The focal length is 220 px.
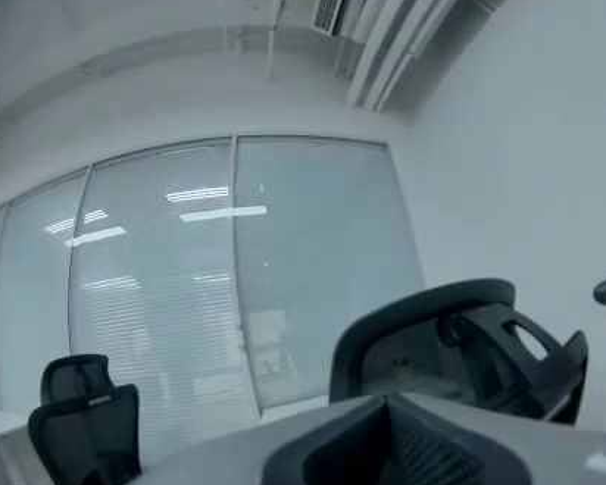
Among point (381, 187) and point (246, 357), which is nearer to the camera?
point (246, 357)

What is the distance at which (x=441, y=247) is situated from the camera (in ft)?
4.164

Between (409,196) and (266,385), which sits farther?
(409,196)

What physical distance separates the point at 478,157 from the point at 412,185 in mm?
494

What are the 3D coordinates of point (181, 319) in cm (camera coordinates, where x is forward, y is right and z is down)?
(106.9, -61.8, 35.1)

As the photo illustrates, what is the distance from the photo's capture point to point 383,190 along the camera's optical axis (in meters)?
1.415

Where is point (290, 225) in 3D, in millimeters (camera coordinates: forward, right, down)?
(1275, -69, -93)

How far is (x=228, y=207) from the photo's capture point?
4.224 ft

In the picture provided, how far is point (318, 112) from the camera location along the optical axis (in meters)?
1.590

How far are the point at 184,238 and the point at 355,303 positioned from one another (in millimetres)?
974

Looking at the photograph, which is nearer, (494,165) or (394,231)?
(494,165)

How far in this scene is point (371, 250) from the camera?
1.254 m

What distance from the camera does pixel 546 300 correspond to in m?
0.574

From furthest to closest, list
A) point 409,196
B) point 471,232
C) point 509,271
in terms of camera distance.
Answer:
point 409,196
point 471,232
point 509,271

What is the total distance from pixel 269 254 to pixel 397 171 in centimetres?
103.1

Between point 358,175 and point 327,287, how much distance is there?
2.516 feet

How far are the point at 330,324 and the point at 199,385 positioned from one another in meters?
0.727

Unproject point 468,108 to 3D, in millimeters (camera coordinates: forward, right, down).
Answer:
(1046, 916, -890)

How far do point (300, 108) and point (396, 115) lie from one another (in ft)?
2.570

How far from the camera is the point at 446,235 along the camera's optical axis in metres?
1.303

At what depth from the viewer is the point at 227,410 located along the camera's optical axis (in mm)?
924

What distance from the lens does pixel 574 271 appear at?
457 mm

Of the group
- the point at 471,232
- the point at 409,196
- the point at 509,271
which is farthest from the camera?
the point at 409,196
